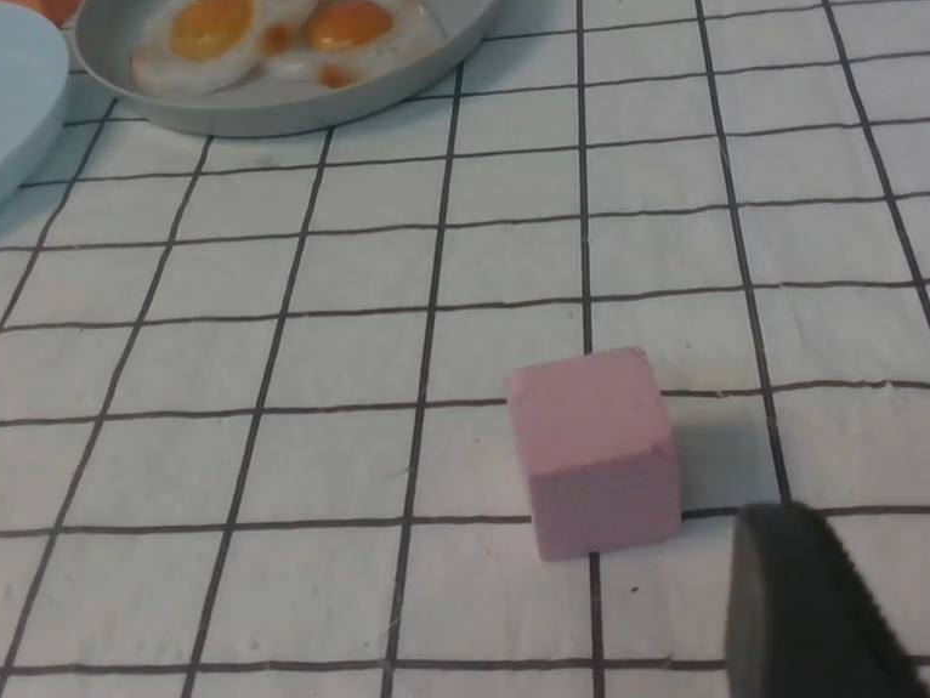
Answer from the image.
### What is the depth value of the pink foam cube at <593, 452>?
246 millimeters

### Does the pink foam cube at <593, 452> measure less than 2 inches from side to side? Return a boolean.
true

